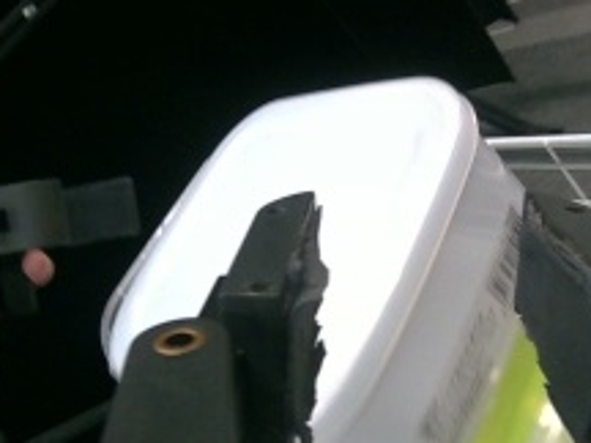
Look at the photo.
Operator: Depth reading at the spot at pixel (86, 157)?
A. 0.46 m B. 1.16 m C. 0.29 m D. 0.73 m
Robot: B. 1.16 m
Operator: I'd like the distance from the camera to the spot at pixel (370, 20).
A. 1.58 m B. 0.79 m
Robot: A. 1.58 m
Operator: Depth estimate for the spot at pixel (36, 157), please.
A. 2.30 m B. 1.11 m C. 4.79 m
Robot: B. 1.11 m
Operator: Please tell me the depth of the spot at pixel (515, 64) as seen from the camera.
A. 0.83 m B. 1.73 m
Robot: B. 1.73 m
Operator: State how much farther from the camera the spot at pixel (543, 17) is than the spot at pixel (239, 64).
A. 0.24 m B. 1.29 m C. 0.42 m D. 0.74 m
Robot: C. 0.42 m
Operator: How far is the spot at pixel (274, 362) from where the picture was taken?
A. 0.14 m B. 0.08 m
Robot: B. 0.08 m
